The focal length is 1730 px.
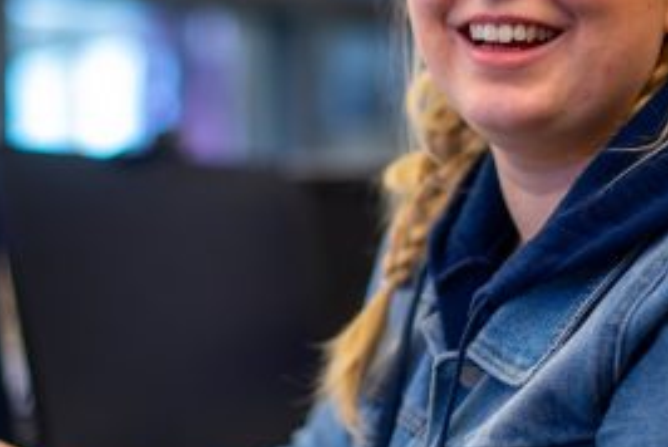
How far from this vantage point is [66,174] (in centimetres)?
190

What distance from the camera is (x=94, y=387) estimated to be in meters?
1.85

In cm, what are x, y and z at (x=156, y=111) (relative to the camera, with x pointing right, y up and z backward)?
(-37, 23, -358)

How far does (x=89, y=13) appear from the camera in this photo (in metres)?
4.60

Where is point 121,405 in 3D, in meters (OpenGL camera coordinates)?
(-0.23, -0.20, -1.87)

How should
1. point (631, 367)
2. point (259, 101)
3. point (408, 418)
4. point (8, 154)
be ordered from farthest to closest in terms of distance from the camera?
point (259, 101) → point (8, 154) → point (408, 418) → point (631, 367)

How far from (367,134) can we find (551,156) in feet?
11.0

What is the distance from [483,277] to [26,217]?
2.08 feet

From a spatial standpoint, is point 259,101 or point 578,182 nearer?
point 578,182

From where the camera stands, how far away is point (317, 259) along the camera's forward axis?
217cm

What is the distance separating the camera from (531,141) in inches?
51.7

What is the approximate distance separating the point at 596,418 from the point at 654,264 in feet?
0.36

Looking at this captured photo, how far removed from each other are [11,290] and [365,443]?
0.52 metres

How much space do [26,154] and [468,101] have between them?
0.70 metres

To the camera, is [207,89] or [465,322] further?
[207,89]

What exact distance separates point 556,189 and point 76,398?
0.69 m

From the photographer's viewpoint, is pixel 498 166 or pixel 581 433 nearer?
pixel 581 433

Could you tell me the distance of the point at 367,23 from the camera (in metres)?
4.17

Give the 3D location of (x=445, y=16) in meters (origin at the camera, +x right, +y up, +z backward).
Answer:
(0.09, 0.16, -1.33)

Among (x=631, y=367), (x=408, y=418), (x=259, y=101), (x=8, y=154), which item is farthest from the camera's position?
(x=259, y=101)

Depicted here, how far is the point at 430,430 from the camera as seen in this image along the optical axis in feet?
4.29

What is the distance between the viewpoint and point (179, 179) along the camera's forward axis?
2.03m

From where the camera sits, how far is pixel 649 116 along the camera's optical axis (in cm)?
127
